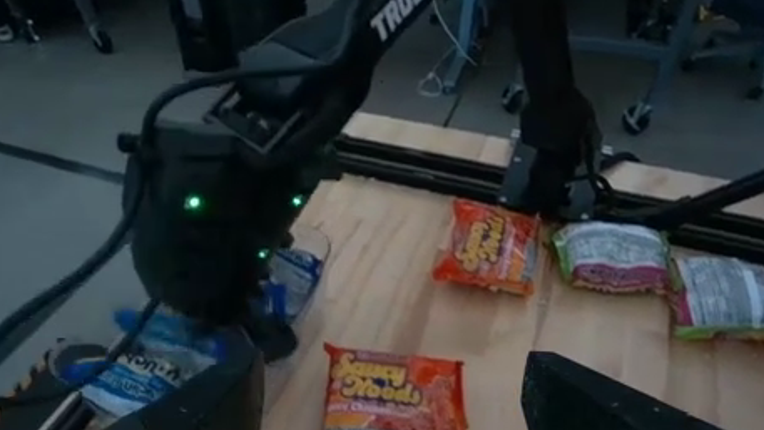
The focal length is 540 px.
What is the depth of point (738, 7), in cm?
290.9
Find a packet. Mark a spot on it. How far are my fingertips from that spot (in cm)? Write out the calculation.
Where the fingertips would meet: pixel (403, 377), depth ≈ 11.0 cm
Packet: pixel (488, 260), depth ≈ 64.7 cm
Ahead = object depth − fingertip depth = 64.7 − 11.0 = 53.7 cm
Right of the fingertips ≈ 15.2 cm
Down from the fingertips ≈ -4.6 cm
Straight-line distance = √(ahead² + right² + down²) = √(53.7² + 15.2² + (-4.6)²) = 56.0 cm
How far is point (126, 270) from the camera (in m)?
2.145
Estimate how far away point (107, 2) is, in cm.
427.7
